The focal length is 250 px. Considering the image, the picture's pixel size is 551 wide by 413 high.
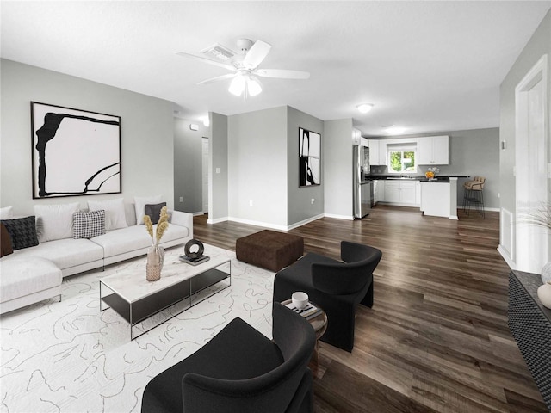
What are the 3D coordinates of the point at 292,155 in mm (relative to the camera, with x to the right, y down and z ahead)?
(373, -1139, 5664)

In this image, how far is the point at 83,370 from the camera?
5.43 feet

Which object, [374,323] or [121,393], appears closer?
[121,393]

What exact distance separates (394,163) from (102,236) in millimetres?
9878

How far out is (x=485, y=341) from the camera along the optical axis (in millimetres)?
1922

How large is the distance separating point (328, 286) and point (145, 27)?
2.98m

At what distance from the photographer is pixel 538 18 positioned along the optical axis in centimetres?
239

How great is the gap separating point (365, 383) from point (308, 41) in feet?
10.3

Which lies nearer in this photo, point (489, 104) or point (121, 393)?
point (121, 393)

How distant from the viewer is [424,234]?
5.16 metres

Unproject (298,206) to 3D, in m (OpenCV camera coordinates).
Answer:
(0.54, -0.01, 6.01)

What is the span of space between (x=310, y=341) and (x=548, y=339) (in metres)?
1.36

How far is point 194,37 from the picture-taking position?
2.71 meters

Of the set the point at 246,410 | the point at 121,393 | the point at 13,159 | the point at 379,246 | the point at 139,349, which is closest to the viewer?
the point at 246,410

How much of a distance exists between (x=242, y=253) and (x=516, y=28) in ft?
12.8

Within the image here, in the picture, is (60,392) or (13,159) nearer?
(60,392)

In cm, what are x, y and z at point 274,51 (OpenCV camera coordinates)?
(-2, -181, 297)

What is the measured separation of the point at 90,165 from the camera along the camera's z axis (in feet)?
12.7

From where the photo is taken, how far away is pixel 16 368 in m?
1.67

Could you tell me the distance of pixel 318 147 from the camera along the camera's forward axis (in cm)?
680

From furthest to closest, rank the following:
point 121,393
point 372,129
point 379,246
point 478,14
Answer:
point 372,129 > point 379,246 > point 478,14 > point 121,393

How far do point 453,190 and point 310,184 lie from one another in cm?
387

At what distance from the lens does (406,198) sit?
9.29 meters
